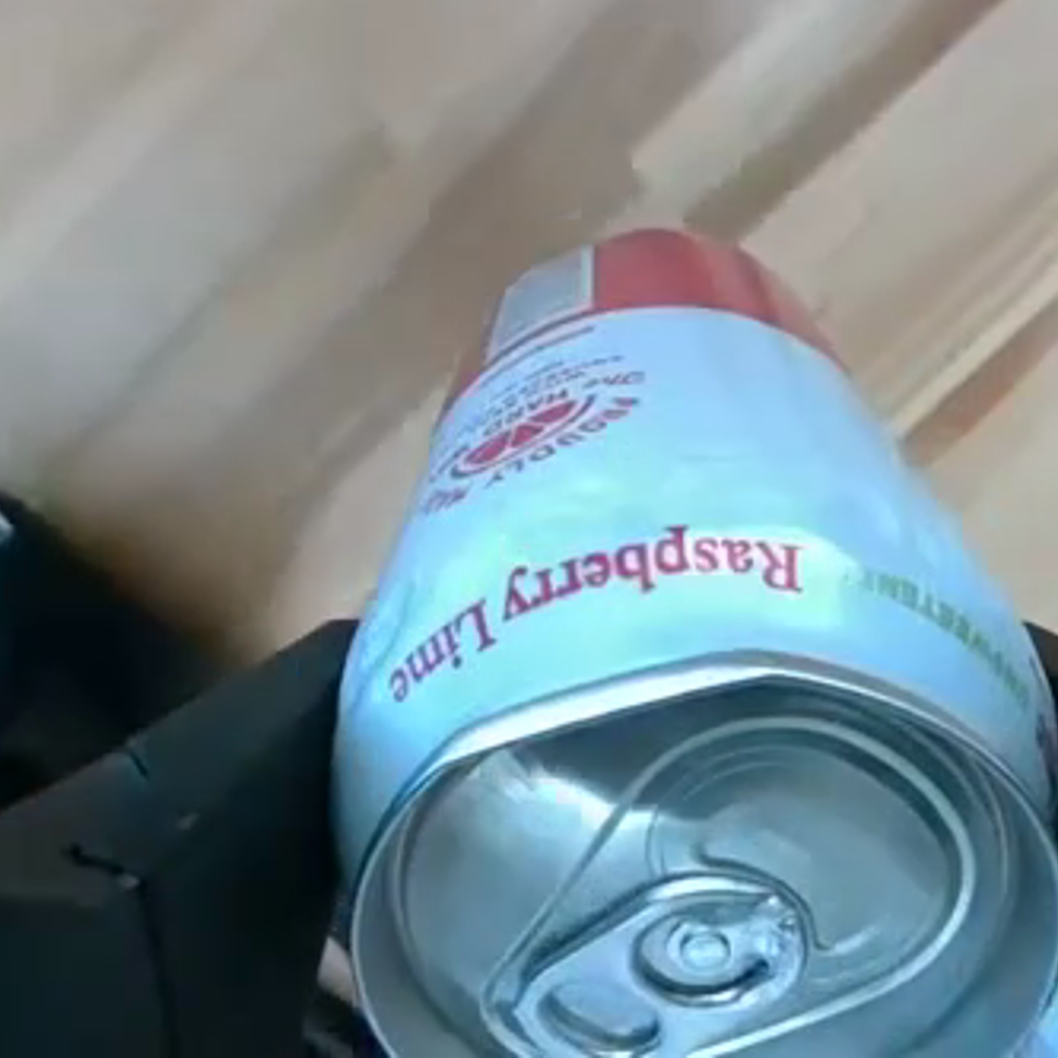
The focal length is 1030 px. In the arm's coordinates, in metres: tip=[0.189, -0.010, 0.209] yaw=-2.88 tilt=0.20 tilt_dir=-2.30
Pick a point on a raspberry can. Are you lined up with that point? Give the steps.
Raspberry can: pixel (697, 767)
Spot straight below the gripper: (683, 675)
Error right in the picture ≈ -0.007 m
Error up in the picture ≈ 0.006 m (as if seen from straight overhead; perspective puts the point's pixel below the landing spot)
Picture right, in the arm's axes = (cos(yaw), sin(yaw)) = (cos(-2.88), sin(-2.88)) = (-0.966, -0.259)
Picture up, in the arm's axes = (-sin(yaw), cos(yaw)) = (0.259, -0.966)
Move = error right * picture right + error up * picture up = -0.007 * (-0.966, -0.259) + 0.006 * (0.259, -0.966) = (0.008, -0.004) m
New position = tip + move = (0.189, -0.010) + (0.008, -0.004) = (0.197, -0.014) m
Distance to move = sqrt(0.008^2 + (-0.004)^2) = 0.009 m
Lined up (within 0.02 m)? 0.009 < 0.02, so yes
